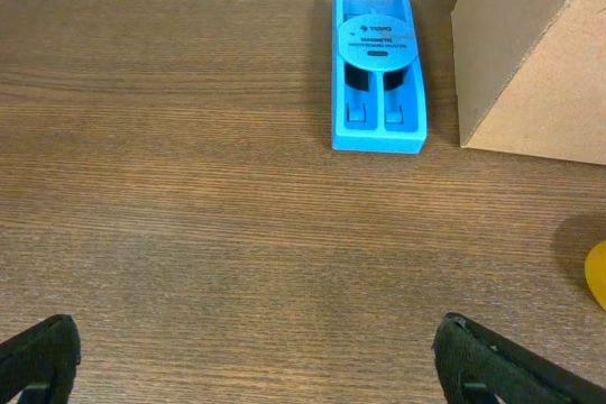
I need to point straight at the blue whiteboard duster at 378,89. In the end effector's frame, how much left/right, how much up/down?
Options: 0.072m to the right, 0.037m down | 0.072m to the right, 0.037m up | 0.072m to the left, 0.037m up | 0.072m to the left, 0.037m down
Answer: 0.072m to the right, 0.037m up
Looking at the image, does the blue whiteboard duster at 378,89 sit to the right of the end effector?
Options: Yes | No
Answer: Yes
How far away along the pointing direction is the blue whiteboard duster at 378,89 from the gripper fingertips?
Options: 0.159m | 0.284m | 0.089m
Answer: 0.159m
